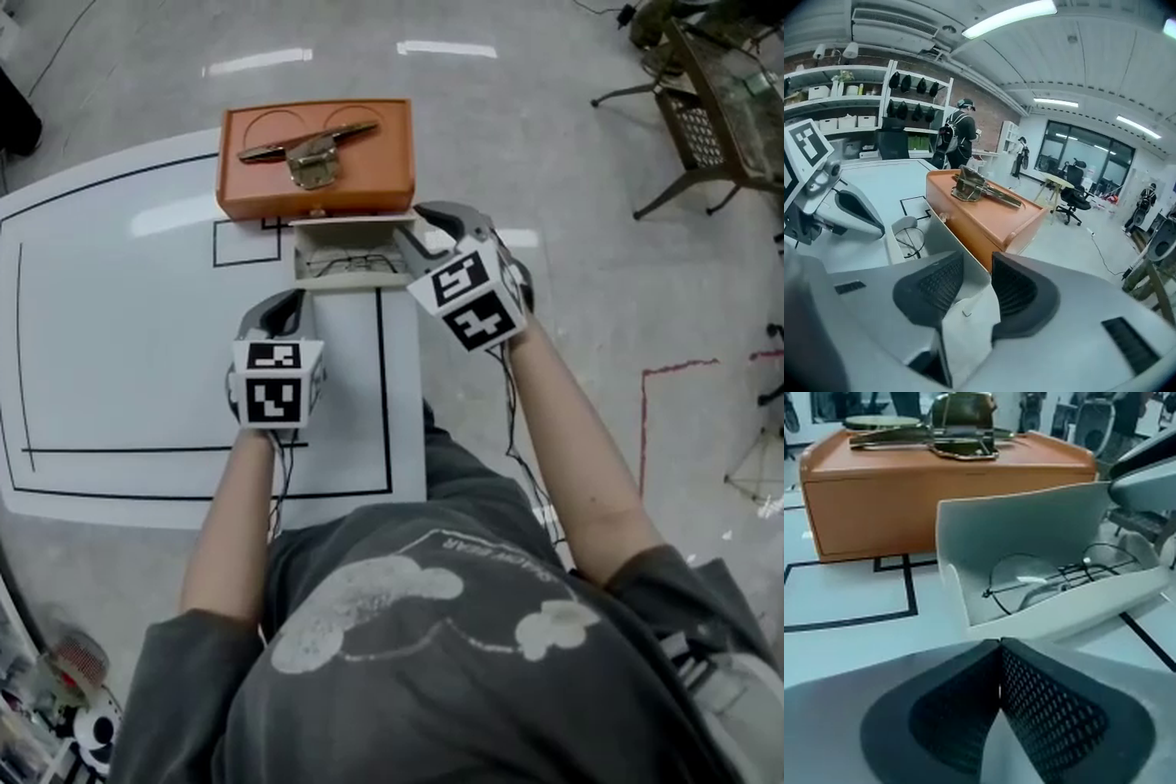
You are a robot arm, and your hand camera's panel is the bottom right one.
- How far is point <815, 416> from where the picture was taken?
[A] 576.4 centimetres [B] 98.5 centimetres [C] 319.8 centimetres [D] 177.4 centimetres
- C
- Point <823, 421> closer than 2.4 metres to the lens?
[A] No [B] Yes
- A
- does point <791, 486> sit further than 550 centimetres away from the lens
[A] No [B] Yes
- A
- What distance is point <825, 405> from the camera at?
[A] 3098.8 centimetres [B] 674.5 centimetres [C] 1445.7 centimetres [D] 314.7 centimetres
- D
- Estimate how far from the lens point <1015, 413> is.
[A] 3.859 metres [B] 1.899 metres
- A
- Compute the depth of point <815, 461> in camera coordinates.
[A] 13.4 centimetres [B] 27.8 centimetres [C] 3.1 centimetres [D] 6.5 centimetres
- A
